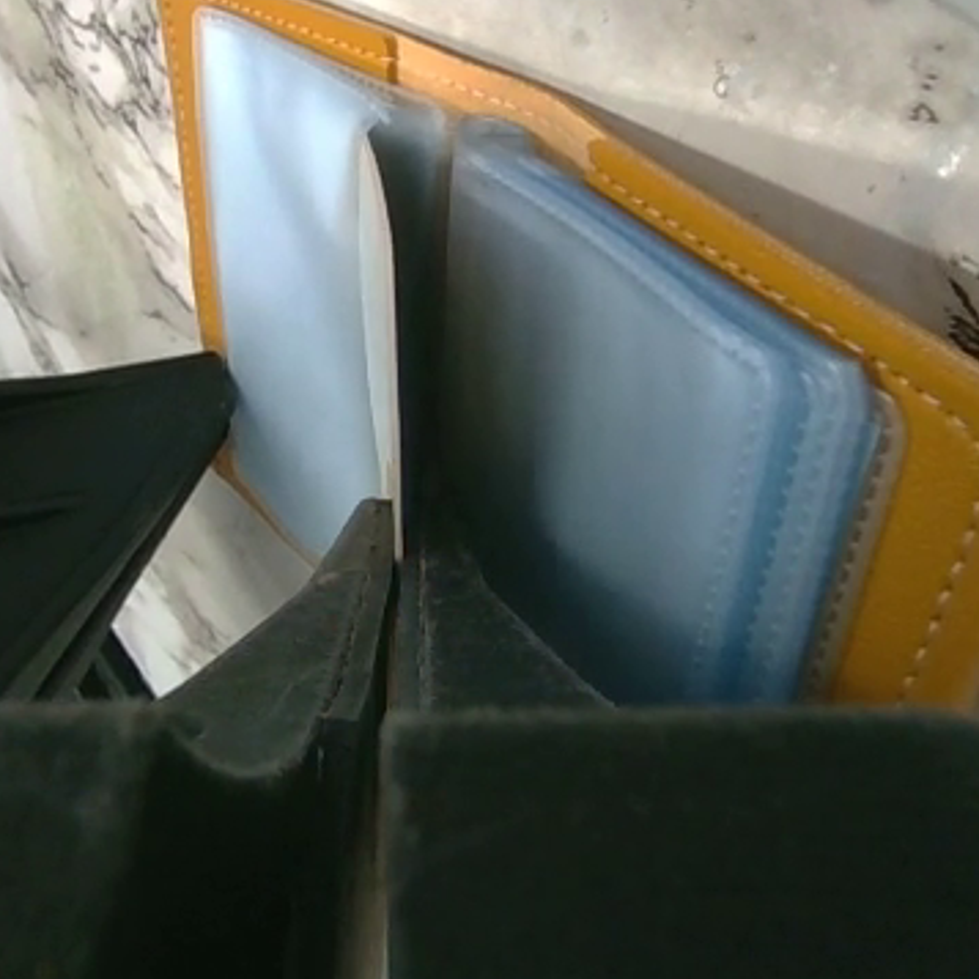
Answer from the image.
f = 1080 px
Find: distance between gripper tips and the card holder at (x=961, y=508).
3.0 inches
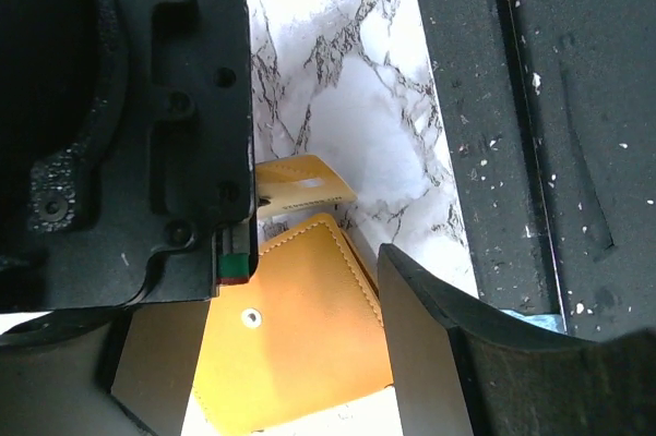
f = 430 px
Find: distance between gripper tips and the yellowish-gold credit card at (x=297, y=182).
1.0 inches
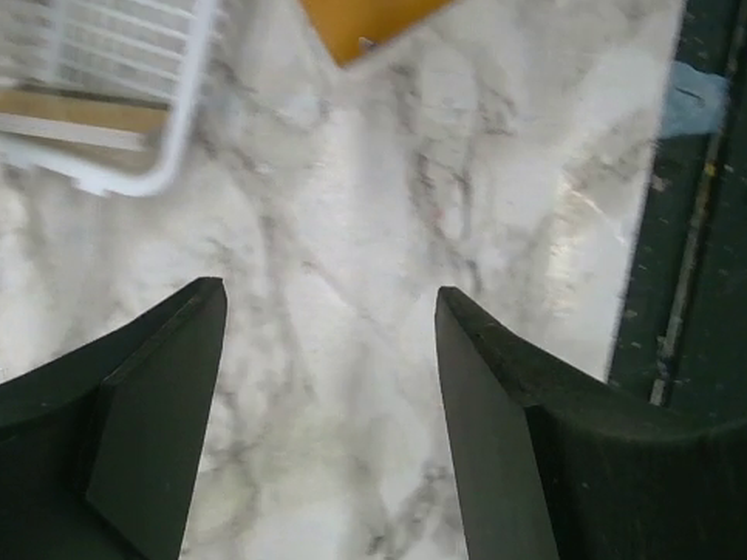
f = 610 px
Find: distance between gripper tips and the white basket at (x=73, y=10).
8.7 inches
